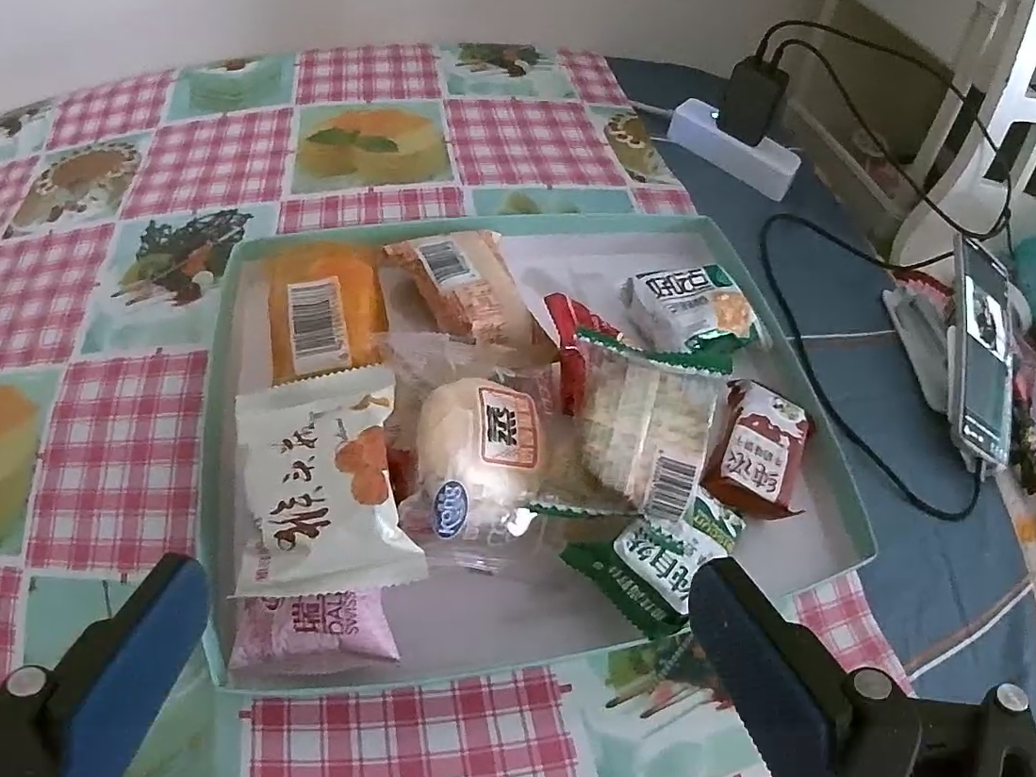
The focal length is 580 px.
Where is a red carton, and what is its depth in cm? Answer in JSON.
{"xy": [760, 452], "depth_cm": 24.2}
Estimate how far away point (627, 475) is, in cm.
19.6
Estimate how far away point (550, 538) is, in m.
0.216
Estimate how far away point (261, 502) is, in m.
0.191
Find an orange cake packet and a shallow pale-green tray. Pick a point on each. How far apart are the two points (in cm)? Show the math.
Orange cake packet: at (327, 312), depth ≈ 25.7 cm
Shallow pale-green tray: at (826, 467), depth ≈ 25.0 cm
Offset across the image ≈ 26.0 cm
Depth offset = 25.7 - 25.0 = 0.7 cm
Distance = sqrt(offset across the image^2 + depth offset^2) = sqrt(26.0^2 + 0.7^2) = 26.0 cm
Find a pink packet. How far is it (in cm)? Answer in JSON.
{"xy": [311, 630], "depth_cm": 18.7}
